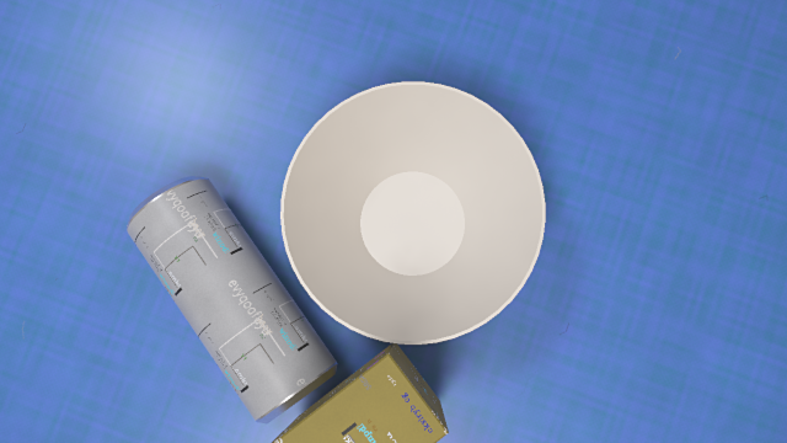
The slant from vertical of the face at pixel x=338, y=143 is 30°.
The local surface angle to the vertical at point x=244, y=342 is 83°.
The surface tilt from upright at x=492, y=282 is 30°.
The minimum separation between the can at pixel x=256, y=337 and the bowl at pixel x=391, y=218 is 2.5cm.
